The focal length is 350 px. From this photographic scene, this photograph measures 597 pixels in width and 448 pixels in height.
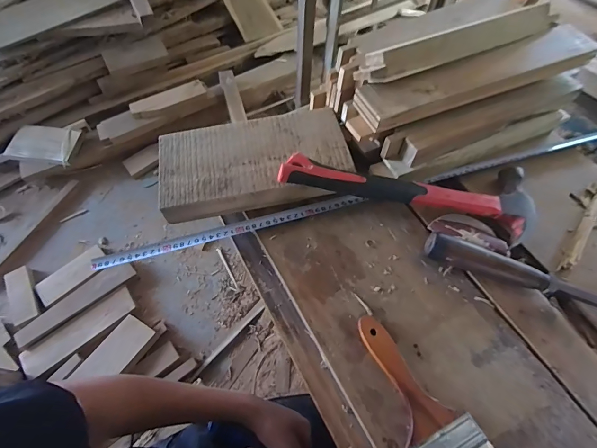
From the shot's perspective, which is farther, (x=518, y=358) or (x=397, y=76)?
(x=397, y=76)

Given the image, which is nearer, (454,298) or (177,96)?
(454,298)

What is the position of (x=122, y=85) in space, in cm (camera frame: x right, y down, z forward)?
(-94.2, -73.6, 175.6)

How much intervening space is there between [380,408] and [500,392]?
12.7 cm

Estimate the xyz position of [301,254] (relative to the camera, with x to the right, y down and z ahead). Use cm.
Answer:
(0.2, 4.0, 45.4)

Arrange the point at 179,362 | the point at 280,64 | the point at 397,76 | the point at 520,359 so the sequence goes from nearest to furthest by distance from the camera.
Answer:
1. the point at 520,359
2. the point at 397,76
3. the point at 179,362
4. the point at 280,64

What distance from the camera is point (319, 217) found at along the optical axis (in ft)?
1.576

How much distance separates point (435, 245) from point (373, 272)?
0.259 feet

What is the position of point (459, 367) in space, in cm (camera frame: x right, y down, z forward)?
(17.3, 15.6, 39.7)

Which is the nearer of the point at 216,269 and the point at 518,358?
the point at 518,358

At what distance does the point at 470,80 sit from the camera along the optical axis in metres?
0.465

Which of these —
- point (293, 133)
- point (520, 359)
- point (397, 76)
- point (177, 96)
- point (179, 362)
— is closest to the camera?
point (520, 359)

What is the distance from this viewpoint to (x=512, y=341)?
1.354ft

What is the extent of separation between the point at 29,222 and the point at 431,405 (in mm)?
1783

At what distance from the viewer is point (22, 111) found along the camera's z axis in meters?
1.612

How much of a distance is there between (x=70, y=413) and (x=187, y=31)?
202.9 centimetres

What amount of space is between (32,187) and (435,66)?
1.817m

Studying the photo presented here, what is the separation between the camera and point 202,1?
188.4 cm

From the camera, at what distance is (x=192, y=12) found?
187.5 cm

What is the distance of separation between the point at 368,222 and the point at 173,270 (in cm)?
110.2

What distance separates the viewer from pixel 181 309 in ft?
4.254

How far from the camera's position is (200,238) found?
1.499 ft

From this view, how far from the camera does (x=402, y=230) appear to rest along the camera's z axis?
0.477 m
